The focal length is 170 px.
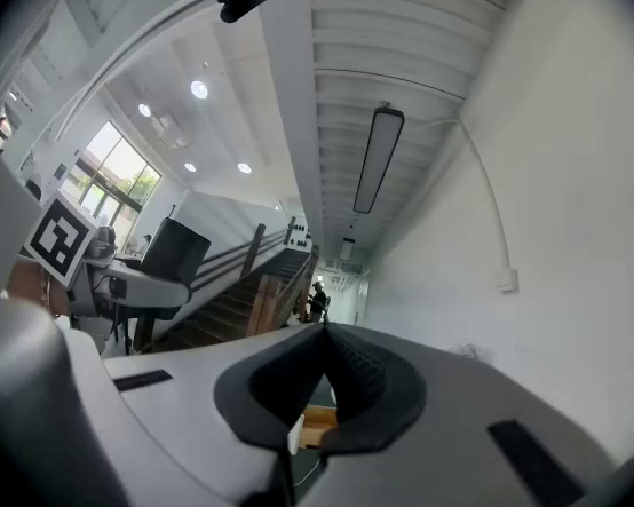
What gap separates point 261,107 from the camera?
8.581ft

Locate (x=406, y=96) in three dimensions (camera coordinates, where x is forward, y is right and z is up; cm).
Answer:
(88.3, 65.9, 115.7)

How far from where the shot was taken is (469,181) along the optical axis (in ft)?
2.573

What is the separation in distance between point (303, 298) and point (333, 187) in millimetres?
2280

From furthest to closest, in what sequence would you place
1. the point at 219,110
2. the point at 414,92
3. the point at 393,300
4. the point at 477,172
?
the point at 219,110 > the point at 393,300 > the point at 414,92 > the point at 477,172

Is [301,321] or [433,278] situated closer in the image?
[433,278]

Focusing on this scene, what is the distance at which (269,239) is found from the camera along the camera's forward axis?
470.0 cm

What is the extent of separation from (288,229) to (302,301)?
312.9 cm

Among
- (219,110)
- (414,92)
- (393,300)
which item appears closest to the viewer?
(414,92)

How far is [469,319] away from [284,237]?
5.441m

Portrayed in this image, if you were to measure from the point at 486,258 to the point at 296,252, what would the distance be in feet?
16.984

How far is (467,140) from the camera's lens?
0.769 meters

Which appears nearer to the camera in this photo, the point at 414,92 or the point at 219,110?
the point at 414,92

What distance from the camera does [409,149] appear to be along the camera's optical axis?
4.326ft

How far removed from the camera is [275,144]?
3.459 metres

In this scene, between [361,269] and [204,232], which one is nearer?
[204,232]

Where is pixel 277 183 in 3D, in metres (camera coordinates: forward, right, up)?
(4.835, -1.197, 2.066)

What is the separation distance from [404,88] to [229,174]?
5.524m

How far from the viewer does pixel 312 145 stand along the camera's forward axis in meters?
1.450

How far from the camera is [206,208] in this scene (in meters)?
2.345

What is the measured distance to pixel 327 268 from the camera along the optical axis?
19.126 ft

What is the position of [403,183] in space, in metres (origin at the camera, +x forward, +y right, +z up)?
(1.763, 1.005, 0.805)

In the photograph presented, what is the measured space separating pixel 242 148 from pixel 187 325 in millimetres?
4052
